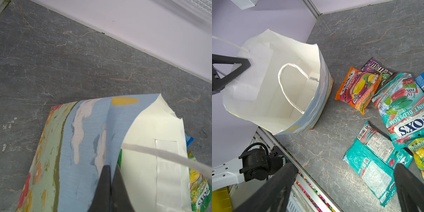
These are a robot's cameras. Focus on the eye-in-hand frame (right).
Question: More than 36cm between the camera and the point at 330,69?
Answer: Yes

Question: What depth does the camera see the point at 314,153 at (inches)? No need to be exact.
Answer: 18in

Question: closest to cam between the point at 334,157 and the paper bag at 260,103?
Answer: The paper bag at 260,103

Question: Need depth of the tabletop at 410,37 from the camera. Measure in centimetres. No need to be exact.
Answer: 33cm

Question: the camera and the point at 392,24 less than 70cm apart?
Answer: Yes

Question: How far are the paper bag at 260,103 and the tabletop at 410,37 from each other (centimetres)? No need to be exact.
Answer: 49cm

